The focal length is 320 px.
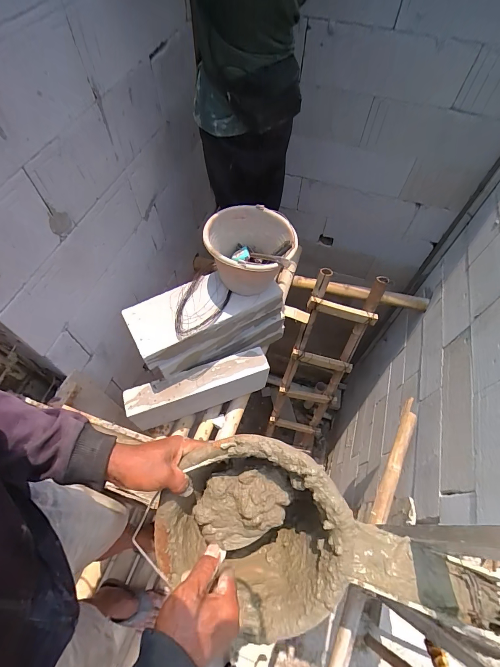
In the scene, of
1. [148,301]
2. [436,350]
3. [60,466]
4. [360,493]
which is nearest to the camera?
[60,466]

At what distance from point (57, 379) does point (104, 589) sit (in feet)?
2.21

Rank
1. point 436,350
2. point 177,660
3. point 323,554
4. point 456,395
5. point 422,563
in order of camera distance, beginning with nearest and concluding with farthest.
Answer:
point 177,660, point 323,554, point 422,563, point 456,395, point 436,350

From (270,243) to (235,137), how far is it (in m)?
0.36

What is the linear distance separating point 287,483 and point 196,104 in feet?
4.00

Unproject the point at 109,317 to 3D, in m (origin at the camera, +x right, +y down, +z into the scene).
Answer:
(-0.541, -0.061, 1.241)

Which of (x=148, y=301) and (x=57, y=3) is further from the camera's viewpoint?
(x=148, y=301)

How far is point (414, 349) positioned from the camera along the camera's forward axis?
1841 mm

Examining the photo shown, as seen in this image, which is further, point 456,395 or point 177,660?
point 456,395

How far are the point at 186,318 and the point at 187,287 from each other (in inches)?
6.13

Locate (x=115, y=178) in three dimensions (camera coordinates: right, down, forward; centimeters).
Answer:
(-43.4, -49.9, 103.8)

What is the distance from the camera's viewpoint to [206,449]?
416 mm

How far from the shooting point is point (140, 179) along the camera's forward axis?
1.22 m

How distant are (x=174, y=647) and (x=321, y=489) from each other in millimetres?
206

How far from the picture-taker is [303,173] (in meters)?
1.74

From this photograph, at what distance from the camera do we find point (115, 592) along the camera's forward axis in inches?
38.20

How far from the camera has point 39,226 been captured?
2.703 feet

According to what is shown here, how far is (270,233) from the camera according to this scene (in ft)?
3.72

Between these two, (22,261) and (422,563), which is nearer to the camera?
(422,563)

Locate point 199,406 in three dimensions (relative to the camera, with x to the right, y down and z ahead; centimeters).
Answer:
(-20.4, 29.8, 130.9)

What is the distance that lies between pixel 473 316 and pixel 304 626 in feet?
4.31

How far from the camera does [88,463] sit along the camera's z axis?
377 millimetres

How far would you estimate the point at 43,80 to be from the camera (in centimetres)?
73.2
